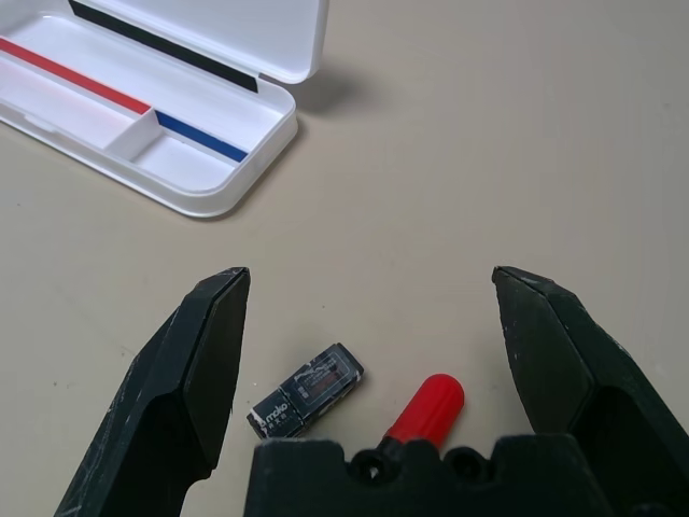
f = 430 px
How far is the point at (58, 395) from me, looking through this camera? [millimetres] around 152 millimetres
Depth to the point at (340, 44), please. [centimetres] around 27.6 centimetres
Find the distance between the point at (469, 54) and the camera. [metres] around 0.281 metres
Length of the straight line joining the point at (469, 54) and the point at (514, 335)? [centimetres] around 23.6 centimetres
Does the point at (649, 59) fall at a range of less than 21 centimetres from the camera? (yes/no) no
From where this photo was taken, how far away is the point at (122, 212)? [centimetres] around 19.5 centimetres
